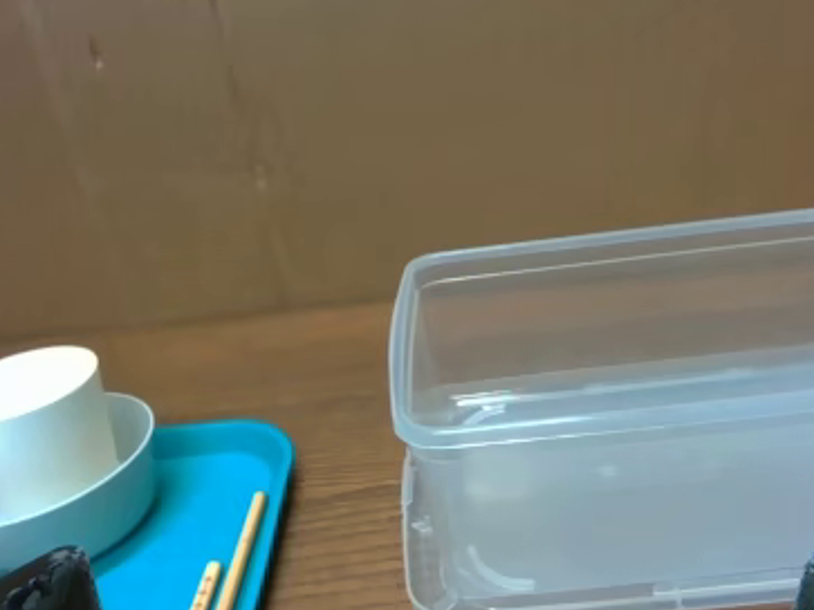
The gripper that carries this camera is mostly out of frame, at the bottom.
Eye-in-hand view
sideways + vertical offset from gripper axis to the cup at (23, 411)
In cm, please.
Left by 19.8 centimetres, down by 10.8 centimetres
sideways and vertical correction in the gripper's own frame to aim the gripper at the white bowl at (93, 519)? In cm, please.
Left by 17.4 centimetres, down by 16.6 centimetres
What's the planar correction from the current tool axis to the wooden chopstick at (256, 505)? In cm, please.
Left by 10.1 centimetres, down by 18.1 centimetres
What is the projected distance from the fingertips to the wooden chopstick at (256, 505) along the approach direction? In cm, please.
Around 24.2 centimetres
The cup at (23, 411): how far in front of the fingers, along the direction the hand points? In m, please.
Around 0.219 metres
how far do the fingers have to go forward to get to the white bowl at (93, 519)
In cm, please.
Around 21.2 centimetres
